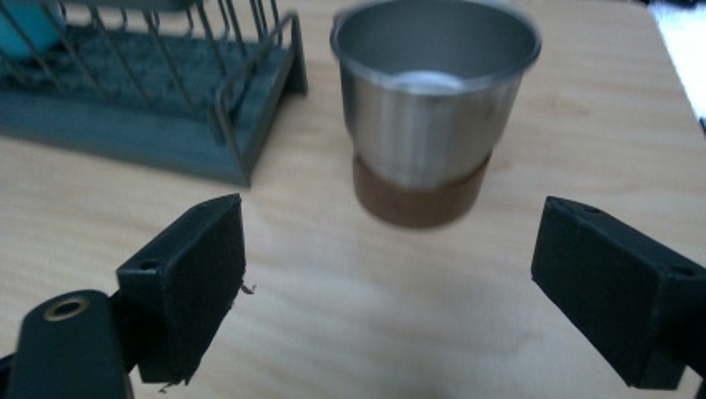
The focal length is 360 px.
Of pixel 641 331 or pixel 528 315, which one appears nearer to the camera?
pixel 641 331

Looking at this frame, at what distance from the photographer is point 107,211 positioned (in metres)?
0.197

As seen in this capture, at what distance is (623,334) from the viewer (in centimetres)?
6.6

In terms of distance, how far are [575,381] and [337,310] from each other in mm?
94

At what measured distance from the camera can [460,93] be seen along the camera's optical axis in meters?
0.114

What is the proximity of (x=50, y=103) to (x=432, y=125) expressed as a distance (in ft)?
0.815

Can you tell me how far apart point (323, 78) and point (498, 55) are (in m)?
0.146

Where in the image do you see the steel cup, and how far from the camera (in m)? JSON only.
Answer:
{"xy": [433, 107], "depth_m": 0.119}

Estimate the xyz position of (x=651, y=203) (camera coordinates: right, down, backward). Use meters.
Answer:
(0.153, 0.002, -0.183)

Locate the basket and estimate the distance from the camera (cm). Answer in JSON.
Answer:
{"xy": [167, 107], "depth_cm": 21.4}

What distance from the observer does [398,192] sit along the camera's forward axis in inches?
6.33

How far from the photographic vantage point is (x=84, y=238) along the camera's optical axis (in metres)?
0.186

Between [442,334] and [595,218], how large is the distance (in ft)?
0.295

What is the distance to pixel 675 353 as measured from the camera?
6.1cm

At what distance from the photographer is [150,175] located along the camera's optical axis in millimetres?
214

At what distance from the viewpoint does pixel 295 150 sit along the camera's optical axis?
0.222m

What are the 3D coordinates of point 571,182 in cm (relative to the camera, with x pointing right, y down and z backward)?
(11.9, -0.9, -19.5)

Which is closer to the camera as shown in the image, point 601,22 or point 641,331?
point 641,331

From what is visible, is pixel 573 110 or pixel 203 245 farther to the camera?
pixel 573 110
